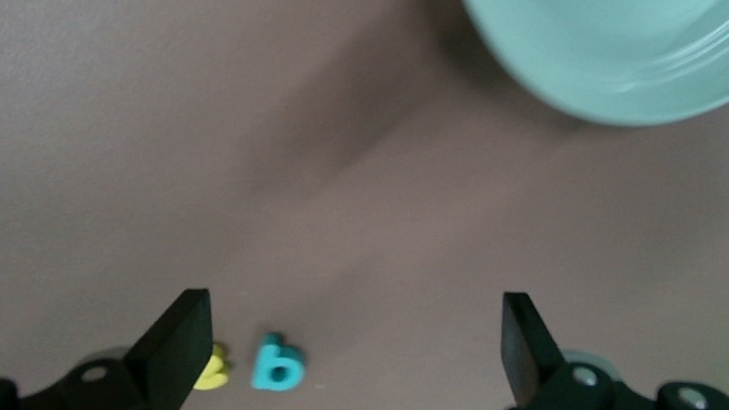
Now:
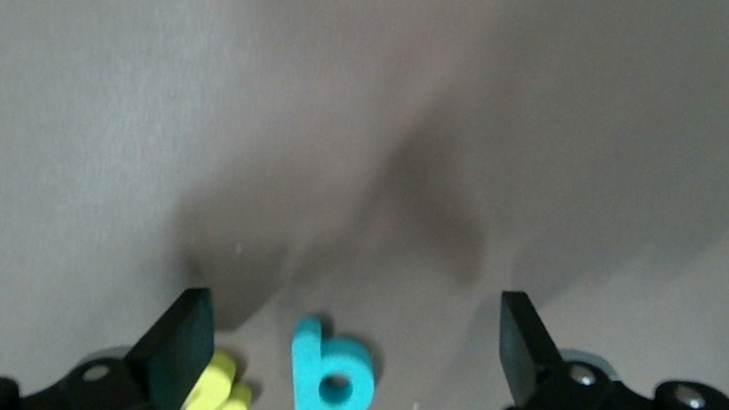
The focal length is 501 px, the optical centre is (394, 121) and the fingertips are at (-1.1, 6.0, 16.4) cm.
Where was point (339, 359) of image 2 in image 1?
[286, 359]
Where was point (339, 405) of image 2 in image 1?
[281, 381]
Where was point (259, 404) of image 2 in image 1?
[233, 374]
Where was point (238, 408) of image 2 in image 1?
[222, 375]
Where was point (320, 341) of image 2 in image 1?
[278, 348]
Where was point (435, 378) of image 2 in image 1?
[337, 372]
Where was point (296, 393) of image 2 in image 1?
[255, 372]
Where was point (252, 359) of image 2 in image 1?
[234, 349]
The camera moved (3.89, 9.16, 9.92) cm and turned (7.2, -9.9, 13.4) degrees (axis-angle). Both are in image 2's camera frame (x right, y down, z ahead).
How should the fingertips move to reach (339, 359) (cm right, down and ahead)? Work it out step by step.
In image 1: (286, 359)
Lens distortion: small
With the camera's turn undone = (286, 359) rotated by (-7.2, 9.9, -13.4) degrees = (438, 447)
Parallax in x = 438 - 339 = 99 px
Pixels from centre = 438 - 394 = 44 px
Depth = (focal length * move right - pixels from centre * move ahead) / parallax = (501 * 3.89 - 44 * 9.92) / 99 = (1948.89 - 436.48) / 99 = 1512.41 / 99 = 15.3 cm
Right of the camera = (x - centre x) * depth / focal length = (339 - 394) * 15.3 / 501 = -1.7 cm
Down from the camera = (y - centre y) * depth / focal length = (359 - 121) * 15.3 / 501 = 7.3 cm
Offset = (right, down, depth) - fingertips = (-1.7, 7.3, 15.3) - (-1.1, 6.0, 16.4) = (-0.6, 1.3, -1.1) cm
Is that point where the fingertips would close? maybe
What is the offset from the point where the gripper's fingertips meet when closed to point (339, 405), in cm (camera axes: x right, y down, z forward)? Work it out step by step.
In image 1: (281, 381)
Lens distortion: small
With the camera's turn undone = (281, 381) rotated by (-7.2, 9.9, -13.4) degrees = (438, 473)
Parallax in x = 438 - 339 = 99 px
Pixels from centre = 438 - 394 = 44 px
Depth = (focal length * move right - pixels from centre * move ahead) / parallax = (501 * 3.89 - 44 * 9.92) / 99 = (1948.89 - 436.48) / 99 = 1512.41 / 99 = 15.3 cm
Right of the camera = (x - centre x) * depth / focal length = (339 - 394) * 15.3 / 501 = -1.7 cm
Down from the camera = (y - centre y) * depth / focal length = (405 - 121) * 15.3 / 501 = 8.7 cm
Offset = (right, down, depth) - fingertips = (-1.7, 8.7, 15.3) - (-1.1, 6.0, 16.4) = (-0.6, 2.7, -1.1) cm
Is that point where the fingertips would close? no
